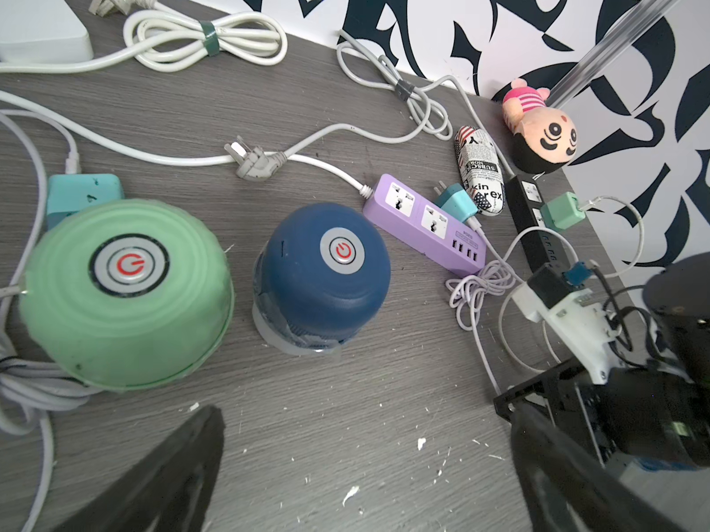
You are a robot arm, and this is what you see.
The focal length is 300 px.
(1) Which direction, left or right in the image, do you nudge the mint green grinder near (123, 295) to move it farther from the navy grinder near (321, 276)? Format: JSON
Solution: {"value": "left"}
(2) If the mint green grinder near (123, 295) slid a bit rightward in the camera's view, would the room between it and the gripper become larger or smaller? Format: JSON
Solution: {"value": "smaller"}
